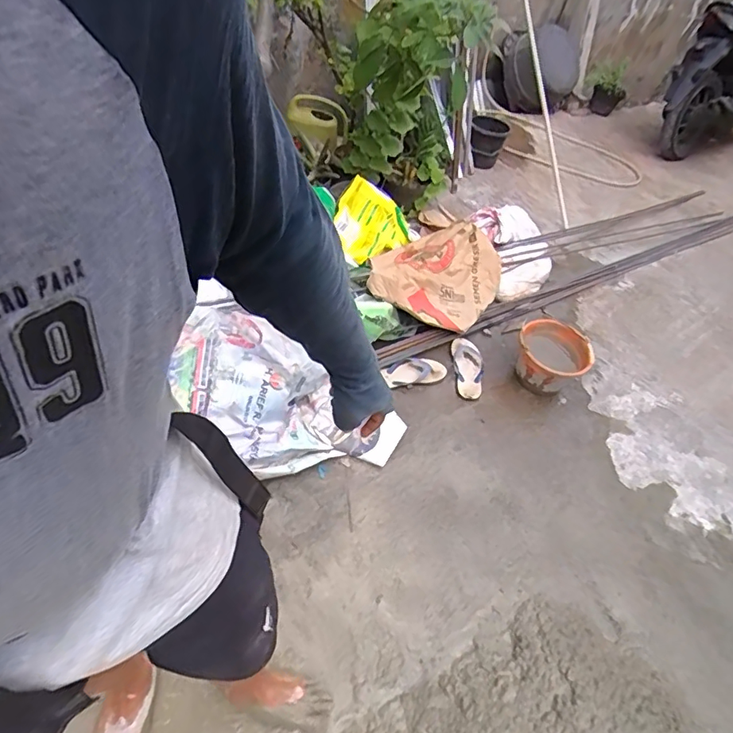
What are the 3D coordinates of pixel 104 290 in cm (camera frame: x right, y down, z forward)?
(-10.7, -3.1, 20.6)

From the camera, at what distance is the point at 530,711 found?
1007 mm

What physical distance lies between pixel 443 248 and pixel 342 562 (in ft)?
3.693

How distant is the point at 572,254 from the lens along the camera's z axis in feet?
7.091

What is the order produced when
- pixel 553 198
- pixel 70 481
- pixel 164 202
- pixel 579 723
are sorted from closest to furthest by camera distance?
pixel 164 202, pixel 70 481, pixel 579 723, pixel 553 198

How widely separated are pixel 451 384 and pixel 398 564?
61.2 cm

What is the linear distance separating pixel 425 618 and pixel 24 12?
49.52 inches

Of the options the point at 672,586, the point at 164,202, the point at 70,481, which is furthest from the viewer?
the point at 672,586

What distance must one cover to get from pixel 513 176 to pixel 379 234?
4.024 ft

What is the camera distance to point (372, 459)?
1410 millimetres

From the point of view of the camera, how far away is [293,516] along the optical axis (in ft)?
4.213

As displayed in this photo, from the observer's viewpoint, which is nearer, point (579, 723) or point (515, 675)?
point (579, 723)

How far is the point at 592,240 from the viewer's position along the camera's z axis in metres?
2.217

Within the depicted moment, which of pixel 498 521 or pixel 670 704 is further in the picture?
pixel 498 521

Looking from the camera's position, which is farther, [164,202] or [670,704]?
[670,704]

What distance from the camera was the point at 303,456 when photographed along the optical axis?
1347mm

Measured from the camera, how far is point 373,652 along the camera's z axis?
111.1 centimetres

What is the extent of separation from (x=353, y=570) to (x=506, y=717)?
0.433 metres

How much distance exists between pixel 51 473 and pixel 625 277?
7.606ft

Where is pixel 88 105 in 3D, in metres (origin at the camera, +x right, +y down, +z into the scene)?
(-0.090, -0.085, 0.163)

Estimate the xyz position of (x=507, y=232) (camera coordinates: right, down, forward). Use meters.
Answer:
(0.539, -0.512, 1.917)

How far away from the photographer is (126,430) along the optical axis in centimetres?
27.8

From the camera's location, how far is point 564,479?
1.467 metres
